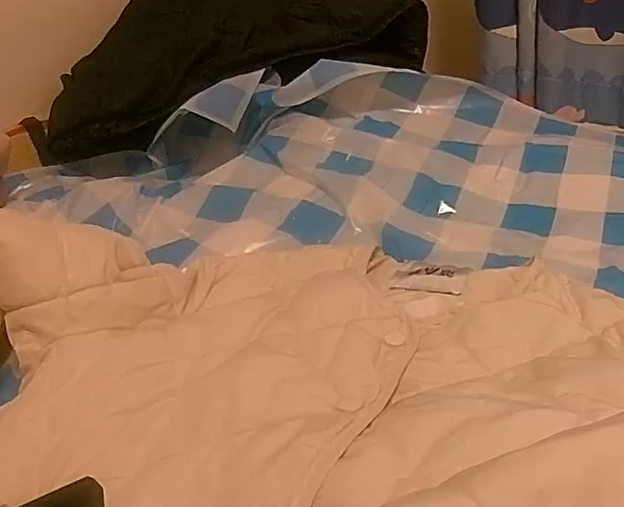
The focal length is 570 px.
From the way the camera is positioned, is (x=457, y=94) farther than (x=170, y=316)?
Yes

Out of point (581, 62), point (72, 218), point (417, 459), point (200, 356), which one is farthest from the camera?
point (581, 62)

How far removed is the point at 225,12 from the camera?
0.857 m

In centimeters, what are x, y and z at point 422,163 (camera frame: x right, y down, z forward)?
(13.1, -11.3, 69.8)

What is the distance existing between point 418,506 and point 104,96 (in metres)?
0.739

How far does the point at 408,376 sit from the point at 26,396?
0.301 metres

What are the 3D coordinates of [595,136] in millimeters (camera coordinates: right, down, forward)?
(375, -180, 716)

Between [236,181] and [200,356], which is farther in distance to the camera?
[236,181]

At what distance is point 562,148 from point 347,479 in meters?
0.565

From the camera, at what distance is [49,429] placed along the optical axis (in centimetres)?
36.7

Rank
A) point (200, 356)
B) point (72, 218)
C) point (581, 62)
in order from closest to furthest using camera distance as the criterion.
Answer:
point (200, 356) < point (72, 218) < point (581, 62)

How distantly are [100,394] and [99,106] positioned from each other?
51.8 centimetres

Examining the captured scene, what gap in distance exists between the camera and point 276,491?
0.285 m

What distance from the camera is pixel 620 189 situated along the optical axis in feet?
1.957

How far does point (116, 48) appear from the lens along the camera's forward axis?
2.744 feet

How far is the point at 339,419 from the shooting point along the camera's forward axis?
34.0 centimetres

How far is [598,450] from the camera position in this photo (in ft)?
0.800

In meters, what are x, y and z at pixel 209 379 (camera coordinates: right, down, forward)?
(-0.075, 0.086, 0.402)

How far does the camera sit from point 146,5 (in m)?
0.867

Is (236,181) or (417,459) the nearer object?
(417,459)

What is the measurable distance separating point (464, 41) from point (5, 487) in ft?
3.379

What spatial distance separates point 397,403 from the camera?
0.348 m

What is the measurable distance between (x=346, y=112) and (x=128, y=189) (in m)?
0.303
